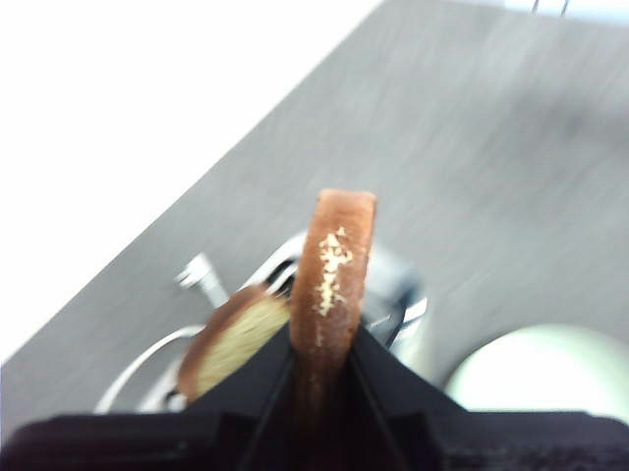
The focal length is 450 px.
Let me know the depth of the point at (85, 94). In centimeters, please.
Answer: 58.2cm
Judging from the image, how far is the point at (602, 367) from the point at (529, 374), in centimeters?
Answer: 7.4cm
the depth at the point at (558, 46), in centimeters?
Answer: 79.3cm
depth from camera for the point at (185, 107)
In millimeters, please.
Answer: 707mm
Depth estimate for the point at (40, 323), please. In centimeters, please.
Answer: 66.2cm
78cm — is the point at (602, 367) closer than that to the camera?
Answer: Yep
